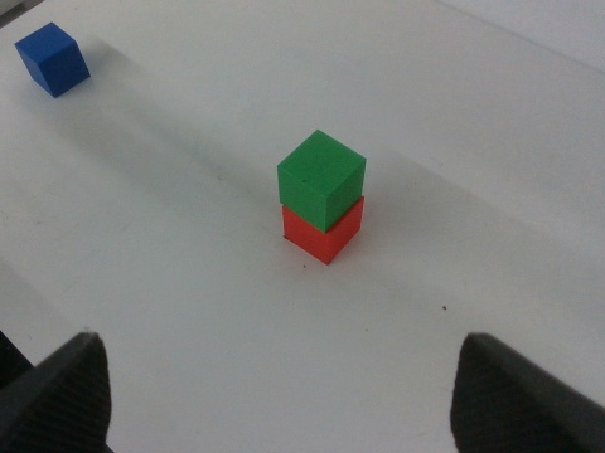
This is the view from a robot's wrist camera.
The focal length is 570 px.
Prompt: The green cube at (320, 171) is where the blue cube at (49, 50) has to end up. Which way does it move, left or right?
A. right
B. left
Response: A.

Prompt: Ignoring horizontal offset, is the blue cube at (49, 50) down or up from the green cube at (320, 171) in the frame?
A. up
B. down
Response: A.

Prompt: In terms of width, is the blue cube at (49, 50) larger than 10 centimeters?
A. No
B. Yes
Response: A.

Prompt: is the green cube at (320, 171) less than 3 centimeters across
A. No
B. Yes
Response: A.

